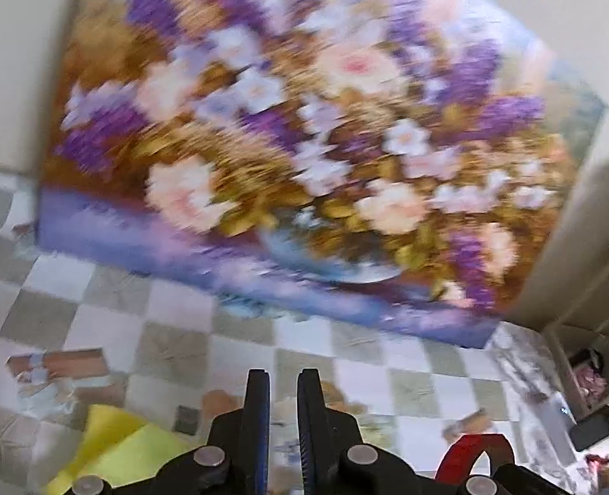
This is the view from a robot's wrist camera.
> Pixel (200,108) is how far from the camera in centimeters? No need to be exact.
32 cm
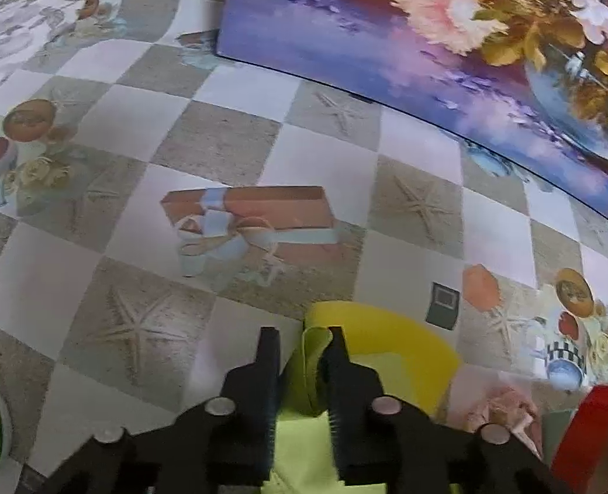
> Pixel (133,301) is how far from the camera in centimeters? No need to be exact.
16 cm
